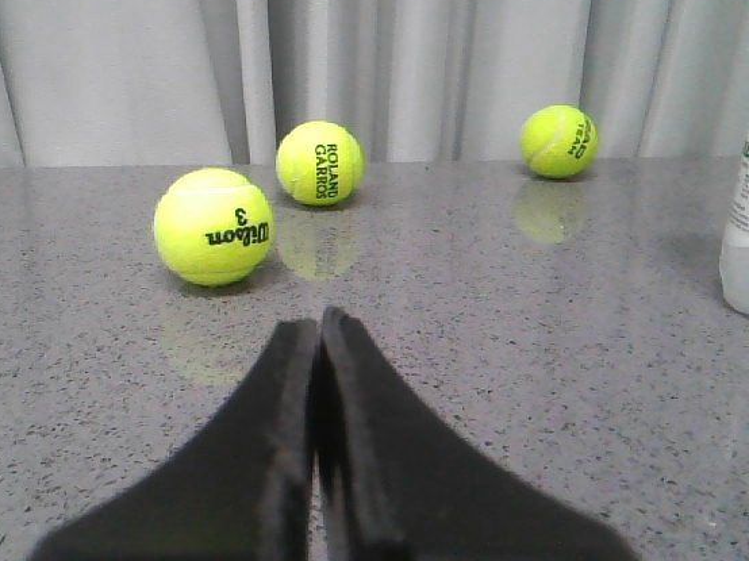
The ball at column 212, row 218 measures 0.065m across.
The z-distance from the camera to the ball at column 212, row 218 is 0.353m.
